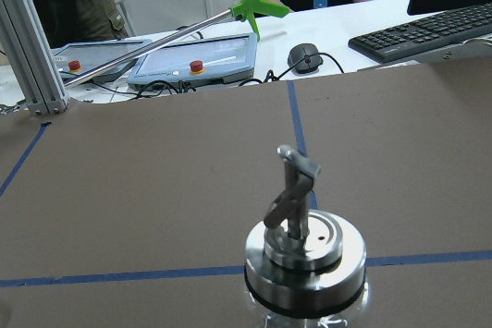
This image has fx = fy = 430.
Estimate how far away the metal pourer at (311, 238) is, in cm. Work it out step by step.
Physical span: about 4.4 cm
Edges: (262, 221), (365, 257)
Span in the image = sqrt((365 - 262)^2 + (257 - 221)^2) = 109 px
Distance = focal length * physical span / span in the image = 430 * 4.4 / 109 = 17.4 cm
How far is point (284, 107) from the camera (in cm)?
62.2
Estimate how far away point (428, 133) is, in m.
0.514
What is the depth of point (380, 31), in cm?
98.9
